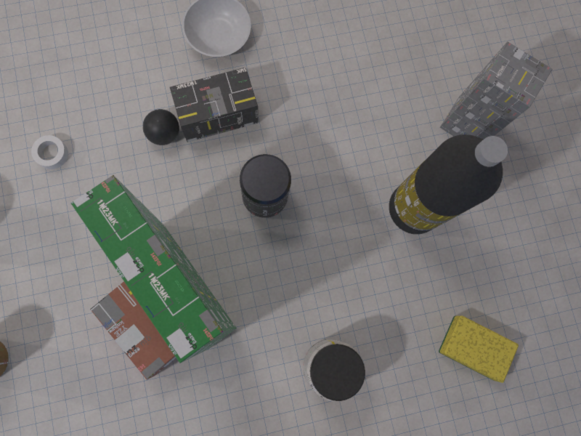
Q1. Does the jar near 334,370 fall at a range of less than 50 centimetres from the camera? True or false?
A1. false

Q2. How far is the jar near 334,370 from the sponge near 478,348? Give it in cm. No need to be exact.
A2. 24

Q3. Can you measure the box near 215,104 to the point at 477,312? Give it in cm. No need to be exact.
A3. 52

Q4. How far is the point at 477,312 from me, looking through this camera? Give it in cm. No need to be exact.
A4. 88

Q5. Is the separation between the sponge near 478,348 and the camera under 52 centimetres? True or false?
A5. false

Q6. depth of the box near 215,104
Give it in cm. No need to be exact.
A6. 84

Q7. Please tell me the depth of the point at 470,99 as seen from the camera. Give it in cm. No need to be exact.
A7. 80

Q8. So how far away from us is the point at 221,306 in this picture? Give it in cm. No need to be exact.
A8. 85

